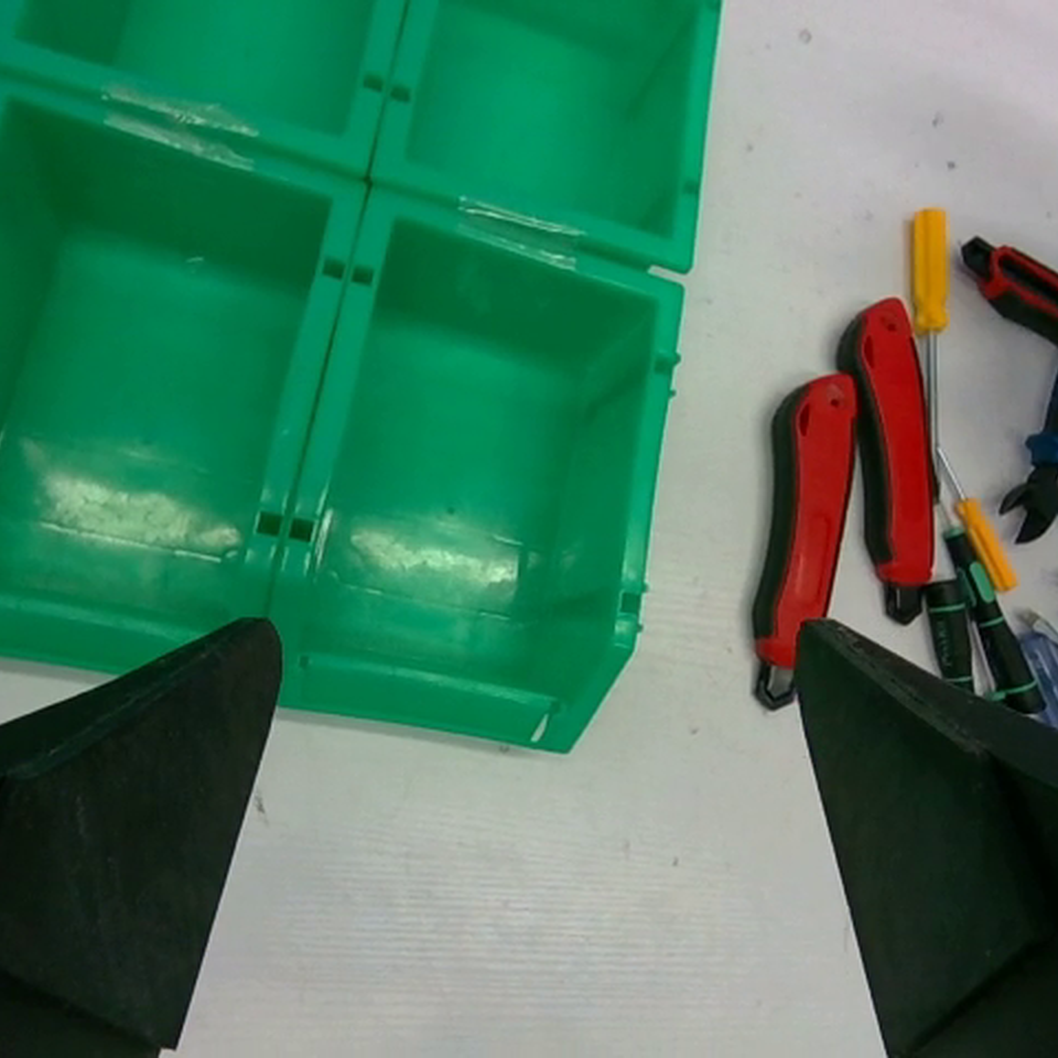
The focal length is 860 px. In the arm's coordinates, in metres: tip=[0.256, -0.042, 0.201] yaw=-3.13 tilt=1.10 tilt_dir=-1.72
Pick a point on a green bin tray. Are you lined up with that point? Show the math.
Green bin tray: pixel (84, 402)
Spot straight below the gripper: (411, 672)
Gap right in the image ≈ -0.122 m
Gap up in the image ≈ 0.100 m
Image right, in the arm's axes = (cos(yaw), sin(yaw)) = (cos(-3.13), sin(-3.13)) = (-1.000, -0.012)
Image up, in the arm's axes = (-sin(yaw), cos(yaw)) = (0.012, -1.000)
Move = gap right · image right + gap up · image up = -0.122 · (-1.000, -0.012) + 0.100 · (0.012, -1.000) = (0.123, -0.099) m
Target = tip + move = (0.256, -0.042) + (0.123, -0.099) = (0.379, -0.141) m
Length of the move = √(0.123² + (-0.099)²) = 0.158 m
Lined up (within 0.02 m)? 0.158 ≥ 0.02, so no
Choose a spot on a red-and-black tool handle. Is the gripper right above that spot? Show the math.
Red-and-black tool handle: pixel (814, 424)
Spot straight below the gripper: (411, 672)
Gap right in the image ≈ 0.183 m
Gap up in the image ≈ 0.116 m
Image right, in the arm's axes = (cos(yaw), sin(yaw)) = (cos(-3.13), sin(-3.13)) = (-1.000, -0.012)
Image up, in the arm's axes = (-sin(yaw), cos(yaw)) = (0.012, -1.000)
Move = gap right · image right + gap up · image up = 0.183 · (-1.000, -0.012) + 0.116 · (0.012, -1.000) = (-0.182, -0.118) m
Target = tip + move = (0.256, -0.042) + (-0.182, -0.118) = (0.074, -0.160) m
Length of the move = √((-0.182)² + (-0.118)²) = 0.217 m
Lined up (within 0.02 m)? 0.217 ≥ 0.02, so no
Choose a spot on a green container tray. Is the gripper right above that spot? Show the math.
Green container tray: pixel (554, 115)
Spot straight below the gripper: (411, 672)
Gap right in the image ≈ 0.061 m
Gap up in the image ≈ 0.259 m
Image right, in the arm's axes = (cos(yaw), sin(yaw)) = (cos(-3.13), sin(-3.13)) = (-1.000, -0.012)
Image up, in the arm's axes = (-sin(yaw), cos(yaw)) = (0.012, -1.000)
Move = gap right · image right + gap up · image up = 0.061 · (-1.000, -0.012) + 0.259 · (0.012, -1.000) = (-0.058, -0.260) m
Target = tip + move = (0.256, -0.042) + (-0.058, -0.260) = (0.198, -0.302) m
Length of the move = √((-0.058)² + (-0.260)²) = 0.266 m
Lined up (within 0.02 m)? 0.266 ≥ 0.02, so no
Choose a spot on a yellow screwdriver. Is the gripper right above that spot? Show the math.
Yellow screwdriver: pixel (931, 225)
Spot straight below the gripper: (411, 672)
Gap right in the image ≈ 0.266 m
Gap up in the image ≈ 0.236 m
Image right, in the arm's axes = (cos(yaw), sin(yaw)) = (cos(-3.13), sin(-3.13)) = (-1.000, -0.012)
Image up, in the arm's axes = (-sin(yaw), cos(yaw)) = (0.012, -1.000)
Move = gap right · image right + gap up · image up = 0.266 · (-1.000, -0.012) + 0.236 · (0.012, -1.000) = (-0.263, -0.239) m
Target = tip + move = (0.256, -0.042) + (-0.263, -0.239) = (-0.007, -0.281) m
Length of the move = √((-0.263)² + (-0.239)²) = 0.355 m
Lined up (within 0.02 m)? 0.355 ≥ 0.02, so no
